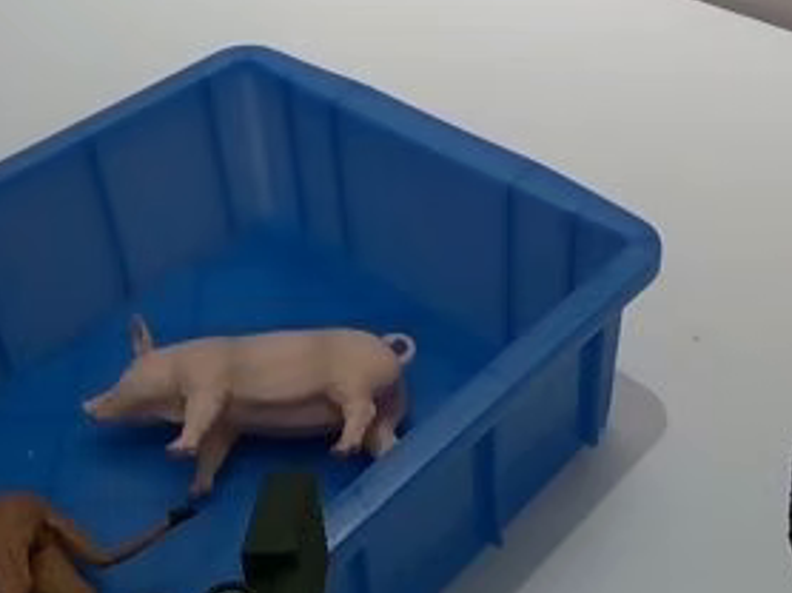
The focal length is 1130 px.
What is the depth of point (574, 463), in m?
0.336
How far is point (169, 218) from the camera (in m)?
0.384
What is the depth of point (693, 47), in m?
0.532
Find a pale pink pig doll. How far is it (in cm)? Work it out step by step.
Pixel: (317, 383)
Endpoints: (87, 401), (400, 419)
Apparent span = sqrt((400 - 87)^2 + (419 - 401)^2) = 314 px
Real span ≈ 9.3 cm
Depth = focal length * real span / apparent span = 1130 * 9.3 / 314 = 33.5 cm
